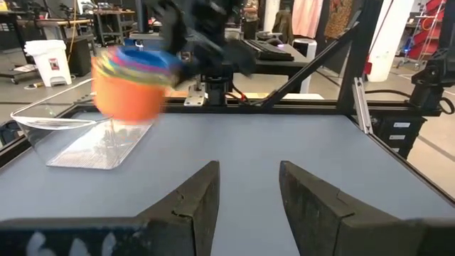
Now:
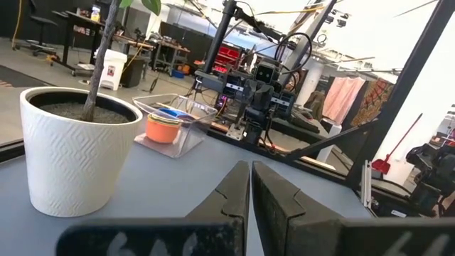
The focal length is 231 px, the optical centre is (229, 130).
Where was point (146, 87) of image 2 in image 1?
hidden
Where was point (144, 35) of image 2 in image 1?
[74, 10]
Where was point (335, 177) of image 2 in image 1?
[324, 109]
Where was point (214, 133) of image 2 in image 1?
[169, 107]
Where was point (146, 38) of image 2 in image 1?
[80, 12]
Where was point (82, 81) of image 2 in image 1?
[28, 87]
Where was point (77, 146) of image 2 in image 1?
out of view
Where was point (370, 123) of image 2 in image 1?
[350, 31]
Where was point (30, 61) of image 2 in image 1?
out of view
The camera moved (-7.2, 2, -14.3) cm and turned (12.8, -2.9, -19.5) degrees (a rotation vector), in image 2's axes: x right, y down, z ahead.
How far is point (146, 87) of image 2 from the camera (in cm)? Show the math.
Match in image 1: hidden, so can't triangulate
Depth: about 443.9 cm
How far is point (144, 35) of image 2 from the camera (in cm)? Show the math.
Match in image 1: (74, 10)
Lens distortion: small
With the camera's turn undone = (74, 10) rotated by (-12.8, 2.9, 19.5) degrees = (139, 35)
Parallax in x = 139 - 144 = -5 px, too small to triangulate
Depth: about 477.0 cm
